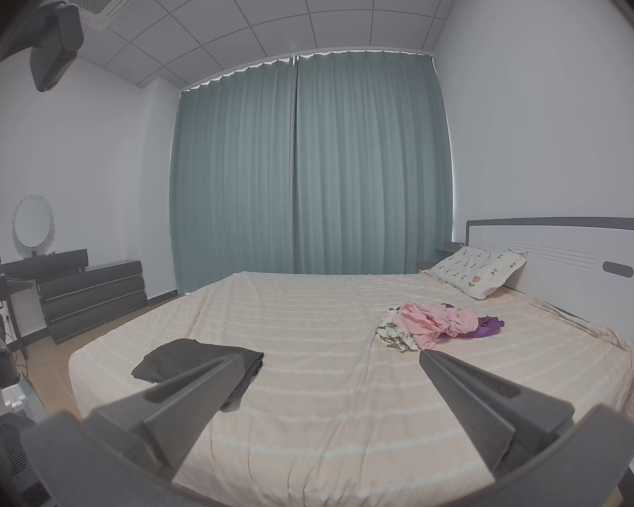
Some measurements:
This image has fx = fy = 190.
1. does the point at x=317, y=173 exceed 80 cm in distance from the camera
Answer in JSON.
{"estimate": true}
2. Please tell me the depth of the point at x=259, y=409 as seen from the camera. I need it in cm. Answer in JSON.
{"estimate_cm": 32.2}
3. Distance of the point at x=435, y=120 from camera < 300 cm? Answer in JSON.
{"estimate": true}
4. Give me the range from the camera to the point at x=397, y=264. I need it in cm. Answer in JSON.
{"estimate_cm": 181.2}
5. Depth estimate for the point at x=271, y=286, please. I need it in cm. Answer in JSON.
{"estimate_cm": 126.1}
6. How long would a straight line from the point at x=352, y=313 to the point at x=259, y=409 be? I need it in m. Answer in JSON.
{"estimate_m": 0.559}
